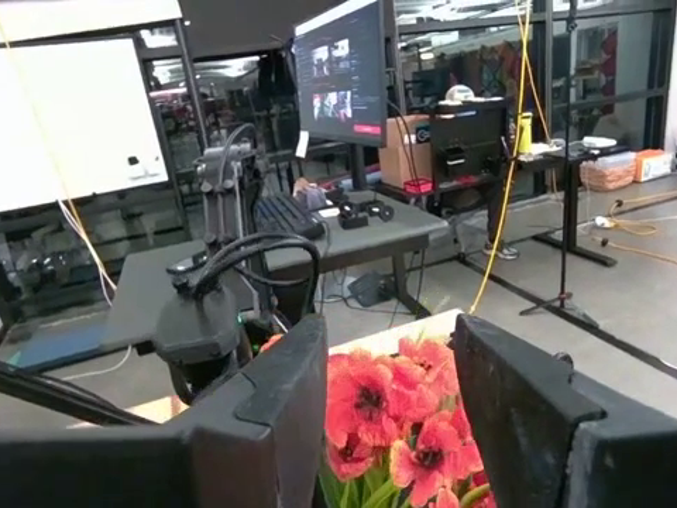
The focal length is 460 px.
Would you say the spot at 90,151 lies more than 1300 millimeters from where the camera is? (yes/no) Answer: yes
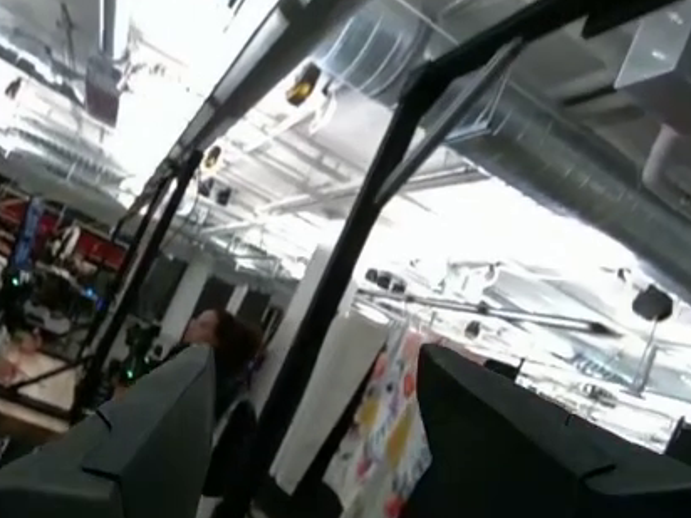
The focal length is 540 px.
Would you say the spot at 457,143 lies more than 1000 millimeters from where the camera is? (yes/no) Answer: yes
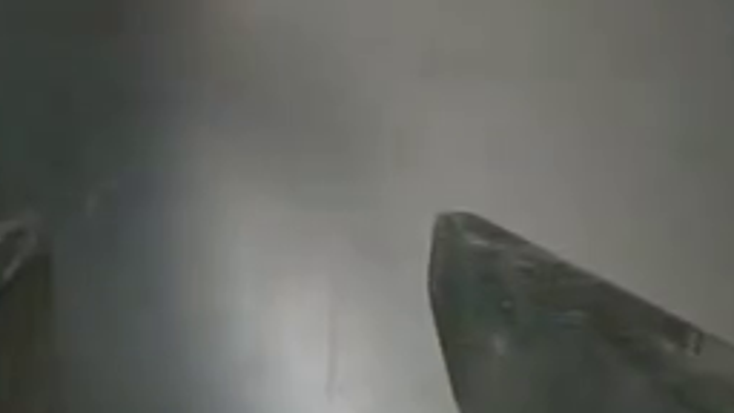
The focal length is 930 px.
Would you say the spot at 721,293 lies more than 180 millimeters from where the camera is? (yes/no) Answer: yes
